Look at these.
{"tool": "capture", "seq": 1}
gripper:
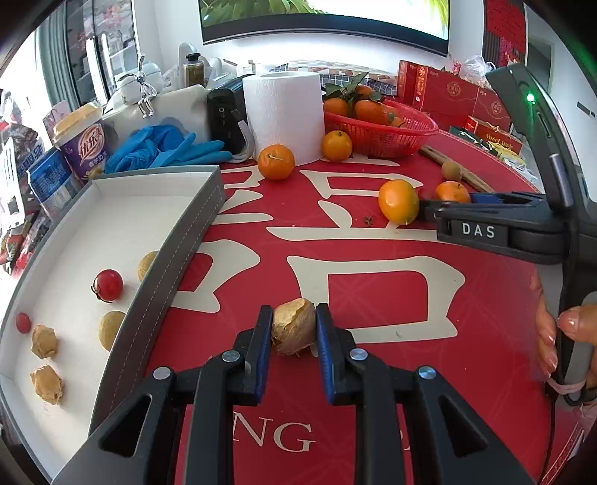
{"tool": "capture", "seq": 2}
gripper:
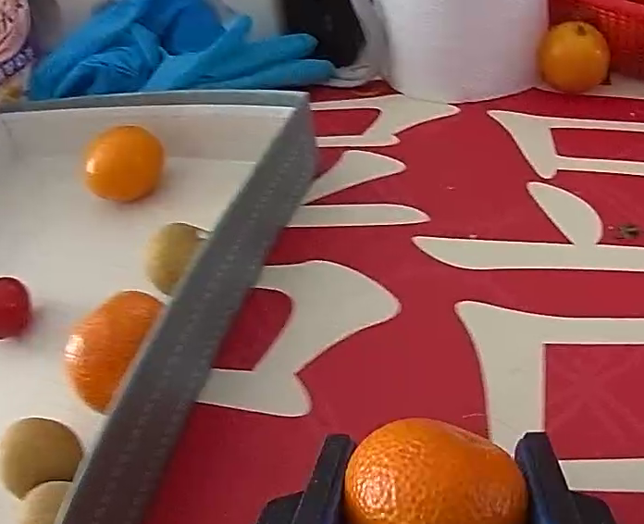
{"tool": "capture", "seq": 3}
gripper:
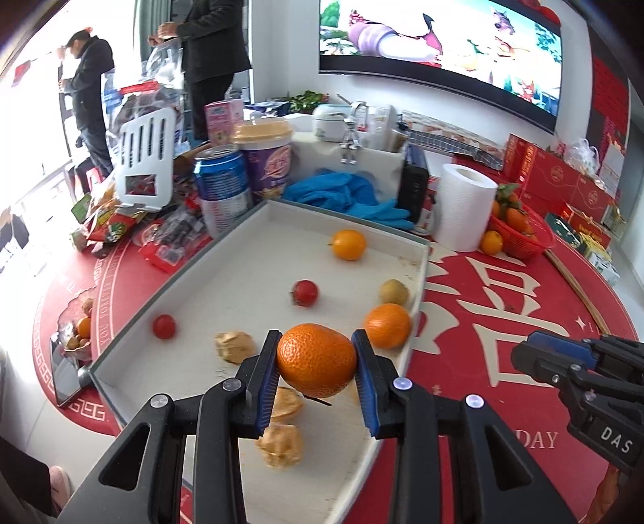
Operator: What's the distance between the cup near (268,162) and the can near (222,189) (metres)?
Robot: 0.068 meters.
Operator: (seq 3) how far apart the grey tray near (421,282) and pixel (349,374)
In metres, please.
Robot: 0.145 meters.
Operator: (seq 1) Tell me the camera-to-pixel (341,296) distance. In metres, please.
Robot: 0.137 meters.
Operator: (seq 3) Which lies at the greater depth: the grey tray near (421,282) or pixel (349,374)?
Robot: The grey tray near (421,282).
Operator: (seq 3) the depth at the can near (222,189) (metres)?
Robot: 0.249 meters.
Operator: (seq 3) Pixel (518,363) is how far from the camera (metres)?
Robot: 0.107 meters.
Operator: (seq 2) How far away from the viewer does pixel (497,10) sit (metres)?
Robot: 0.225 meters.
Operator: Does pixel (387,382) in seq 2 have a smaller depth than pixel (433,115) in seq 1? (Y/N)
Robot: Y.
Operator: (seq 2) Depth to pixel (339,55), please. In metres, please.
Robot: 0.291 meters.
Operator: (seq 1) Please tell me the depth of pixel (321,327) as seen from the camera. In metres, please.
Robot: 0.096 meters.
